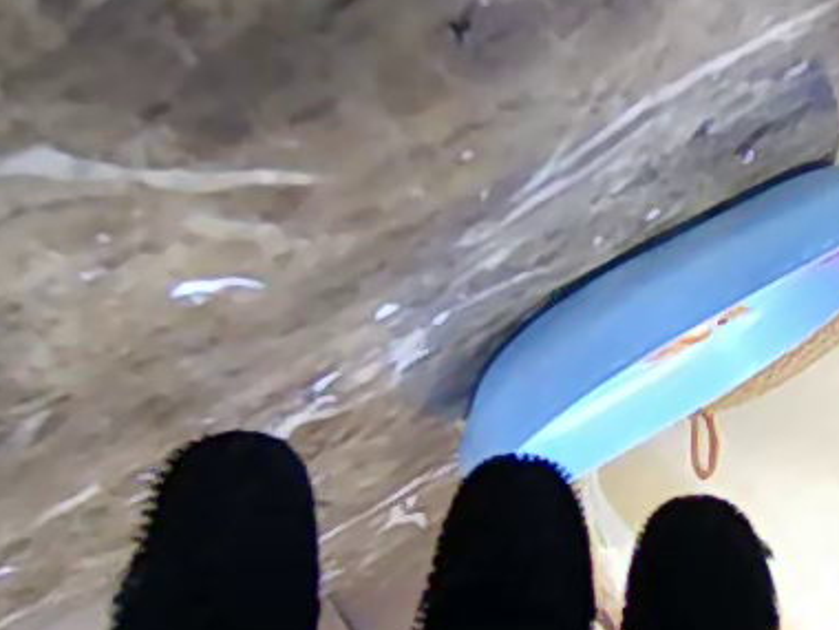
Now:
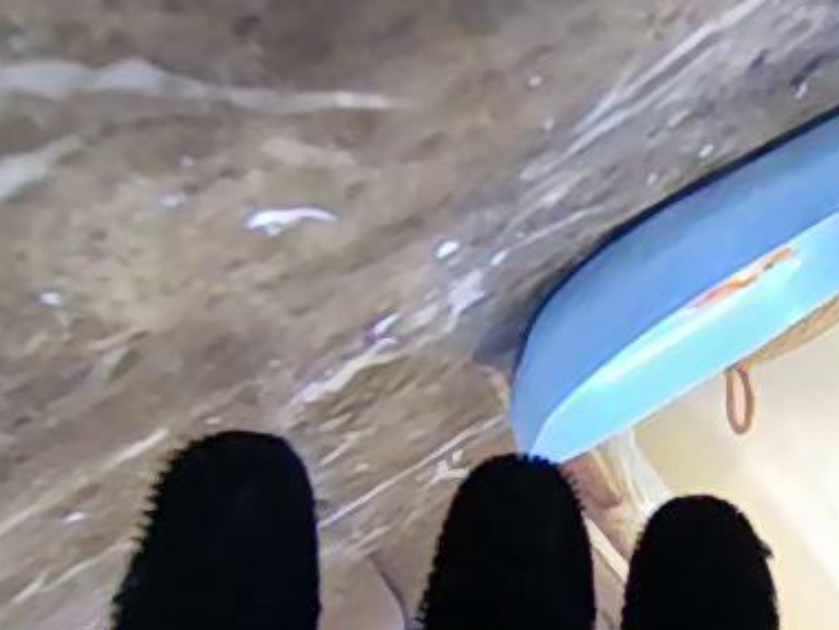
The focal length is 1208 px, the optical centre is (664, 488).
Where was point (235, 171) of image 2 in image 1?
[154, 245]
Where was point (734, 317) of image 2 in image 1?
[692, 368]
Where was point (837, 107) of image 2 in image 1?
[787, 171]
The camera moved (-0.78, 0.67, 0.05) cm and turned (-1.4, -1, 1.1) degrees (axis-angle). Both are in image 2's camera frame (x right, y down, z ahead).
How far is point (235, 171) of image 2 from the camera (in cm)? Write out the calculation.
Match in image 1: (154, 245)
Lens distortion: small
Without the rotation = (154, 245) rotated by (1.4, 1, -1.1) degrees = (171, 226)
Disparity in x = 171 - 235 = -64 px
Pixels from centre = 171 - 664 = -493 px
Depth = (focal length × move right - pixels from centre × move ahead) / disparity = (1208 × (-0.78) - (-493) × 0.05) / (-64) = (-942.24 - (-24.65)) / (-64) = -917.59 / (-64) = 14.3 cm
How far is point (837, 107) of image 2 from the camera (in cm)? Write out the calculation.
Match in image 1: (787, 171)
Lens distortion: small
Without the rotation = (787, 171) rotated by (1.4, 1, -1.1) degrees = (803, 136)
Disparity in x = 803 - 837 = -34 px
Pixels from centre = 803 - 664 = 139 px
Depth = (focal length × move right - pixels from centre × move ahead) / disparity = (1208 × (-0.78) - 139 × 0.05) / (-34) = (-942.24 - 6.95) / (-34) = -949.19 / (-34) = 27.9 cm
